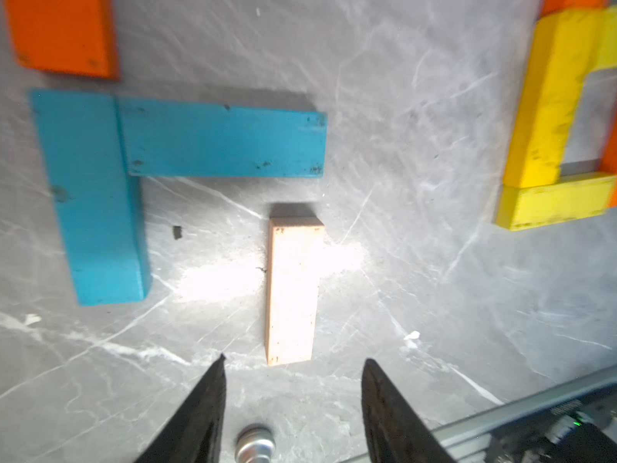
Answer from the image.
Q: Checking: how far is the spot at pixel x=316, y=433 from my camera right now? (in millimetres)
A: 223 mm
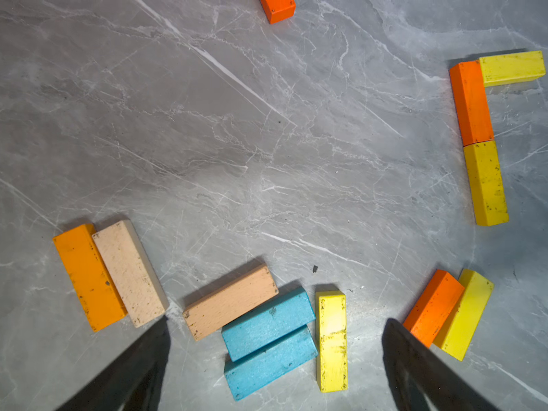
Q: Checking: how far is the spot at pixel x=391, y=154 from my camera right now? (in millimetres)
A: 262 mm
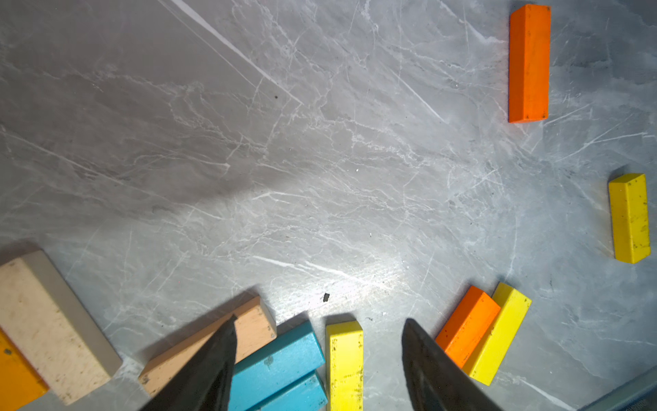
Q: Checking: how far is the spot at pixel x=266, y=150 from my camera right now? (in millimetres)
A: 171 mm
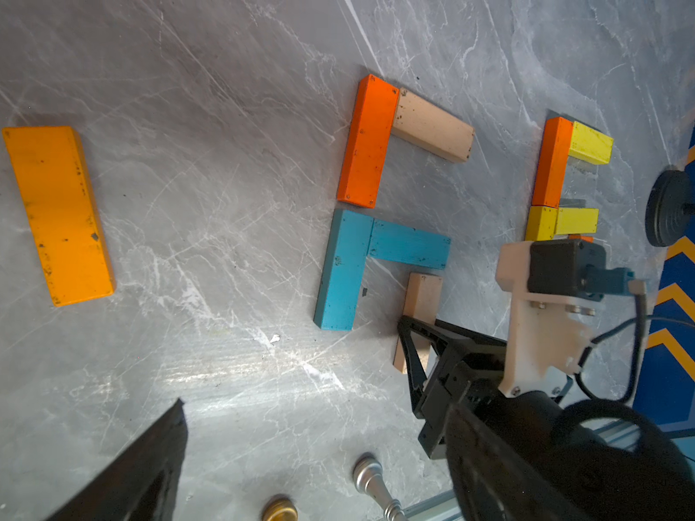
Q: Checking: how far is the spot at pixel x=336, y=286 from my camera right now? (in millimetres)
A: 229 mm
